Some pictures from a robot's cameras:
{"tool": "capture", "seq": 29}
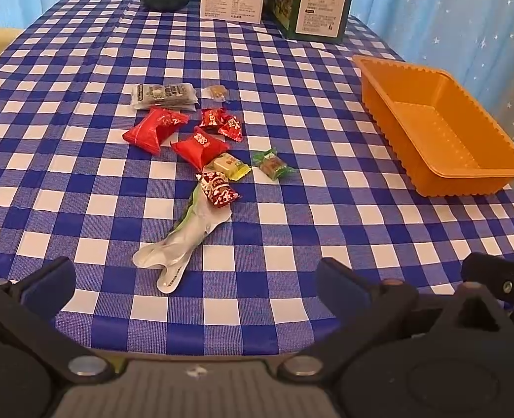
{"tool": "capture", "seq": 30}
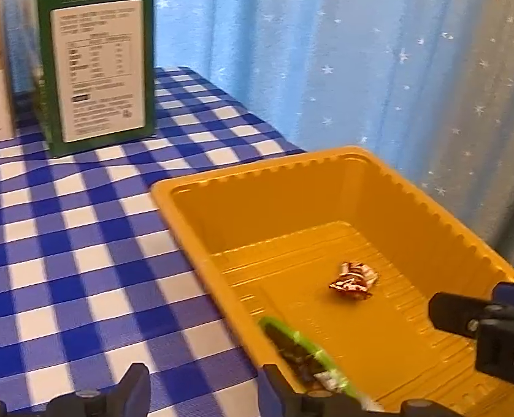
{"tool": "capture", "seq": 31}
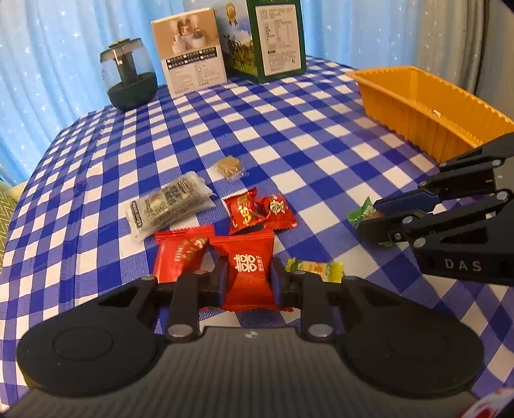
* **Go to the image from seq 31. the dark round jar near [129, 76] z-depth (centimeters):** 45.0
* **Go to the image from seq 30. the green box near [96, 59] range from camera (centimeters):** 43.7
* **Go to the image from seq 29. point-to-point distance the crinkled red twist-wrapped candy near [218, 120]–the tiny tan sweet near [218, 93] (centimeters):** 7.5
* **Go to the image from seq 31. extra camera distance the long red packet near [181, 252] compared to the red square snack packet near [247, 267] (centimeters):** 2.4
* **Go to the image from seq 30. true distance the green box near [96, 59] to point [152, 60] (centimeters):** 6.4
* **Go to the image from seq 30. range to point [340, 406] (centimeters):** 9.1
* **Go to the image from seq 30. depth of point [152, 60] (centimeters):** 47.5
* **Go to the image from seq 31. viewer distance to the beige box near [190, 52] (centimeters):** 41.9
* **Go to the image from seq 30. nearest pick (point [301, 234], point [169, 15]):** point [301, 234]
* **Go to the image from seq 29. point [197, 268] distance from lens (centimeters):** 31.1
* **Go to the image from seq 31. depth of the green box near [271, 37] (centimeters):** 39.0
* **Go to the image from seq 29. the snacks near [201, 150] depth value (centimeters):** 37.7
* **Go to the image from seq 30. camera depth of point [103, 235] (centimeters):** 37.5
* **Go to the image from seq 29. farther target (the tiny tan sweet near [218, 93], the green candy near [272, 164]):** tiny tan sweet
